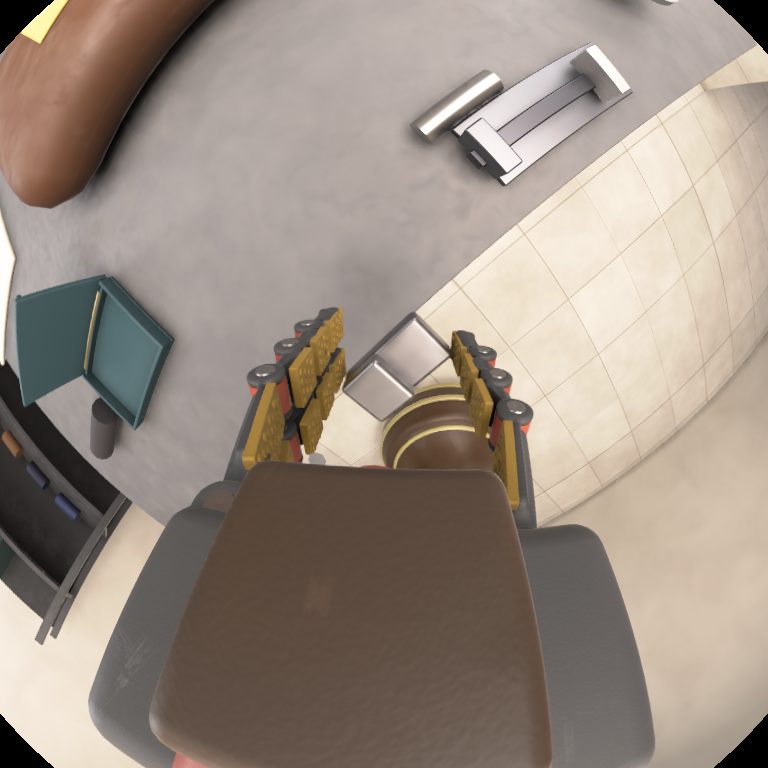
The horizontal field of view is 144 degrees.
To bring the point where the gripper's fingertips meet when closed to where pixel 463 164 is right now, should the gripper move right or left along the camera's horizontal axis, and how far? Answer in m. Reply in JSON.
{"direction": "right", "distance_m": 0.063}

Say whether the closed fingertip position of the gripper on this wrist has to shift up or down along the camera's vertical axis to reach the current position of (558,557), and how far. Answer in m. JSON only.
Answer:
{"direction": "down", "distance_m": 0.045}

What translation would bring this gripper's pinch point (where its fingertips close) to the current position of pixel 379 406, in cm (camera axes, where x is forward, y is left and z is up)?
(1.2, 1.0, -2.9)

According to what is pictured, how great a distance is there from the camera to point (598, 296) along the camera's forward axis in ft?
3.06

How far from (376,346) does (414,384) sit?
0.03 meters

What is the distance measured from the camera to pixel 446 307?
1.02 metres

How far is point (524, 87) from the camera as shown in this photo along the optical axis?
159mm

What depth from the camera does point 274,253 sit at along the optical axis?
26.6 centimetres

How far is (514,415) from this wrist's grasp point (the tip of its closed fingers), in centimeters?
8.1

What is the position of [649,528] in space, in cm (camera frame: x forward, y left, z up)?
(105.9, -142.0, -77.3)

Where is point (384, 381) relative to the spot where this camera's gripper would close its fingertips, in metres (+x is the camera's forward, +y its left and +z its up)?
(0.003, 0.007, -0.014)

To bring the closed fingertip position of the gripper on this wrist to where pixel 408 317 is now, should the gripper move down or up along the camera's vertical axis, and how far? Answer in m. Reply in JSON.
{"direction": "up", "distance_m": 0.022}

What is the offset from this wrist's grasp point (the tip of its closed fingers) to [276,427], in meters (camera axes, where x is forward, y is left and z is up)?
(-0.076, 0.041, -0.029)

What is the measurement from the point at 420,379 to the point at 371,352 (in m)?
0.03

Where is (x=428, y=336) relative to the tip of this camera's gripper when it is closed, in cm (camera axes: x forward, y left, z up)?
(-0.1, -1.8, 1.1)

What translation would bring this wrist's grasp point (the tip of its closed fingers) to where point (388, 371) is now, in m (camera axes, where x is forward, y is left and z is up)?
(0.001, 0.005, -0.009)

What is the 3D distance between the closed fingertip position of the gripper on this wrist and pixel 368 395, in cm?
2.9

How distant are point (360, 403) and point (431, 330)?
59 mm

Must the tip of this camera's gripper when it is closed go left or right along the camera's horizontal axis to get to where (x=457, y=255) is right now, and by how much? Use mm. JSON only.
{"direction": "right", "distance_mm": 61}

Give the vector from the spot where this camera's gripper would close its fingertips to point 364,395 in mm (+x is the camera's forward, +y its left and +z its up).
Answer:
(8, 18, -22)
